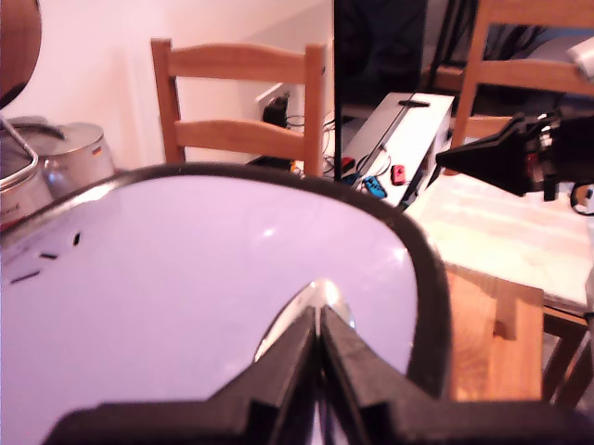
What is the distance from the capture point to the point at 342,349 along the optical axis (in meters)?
0.100

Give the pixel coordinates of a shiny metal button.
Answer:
(315, 298)

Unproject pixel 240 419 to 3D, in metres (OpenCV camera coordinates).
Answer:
(-0.008, 0.026, 0.055)

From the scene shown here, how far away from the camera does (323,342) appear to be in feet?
0.369

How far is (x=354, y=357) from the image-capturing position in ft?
0.313

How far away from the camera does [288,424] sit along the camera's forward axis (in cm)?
8.1

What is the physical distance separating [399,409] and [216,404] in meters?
0.025

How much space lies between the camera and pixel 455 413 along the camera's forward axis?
5.5 centimetres

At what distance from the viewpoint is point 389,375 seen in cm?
8.7

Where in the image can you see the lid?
[187,279]

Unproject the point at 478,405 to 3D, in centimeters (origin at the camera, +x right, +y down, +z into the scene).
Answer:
(2.4, 2.5, 5.6)

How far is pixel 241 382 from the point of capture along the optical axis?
3.39 inches

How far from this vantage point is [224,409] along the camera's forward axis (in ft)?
0.188
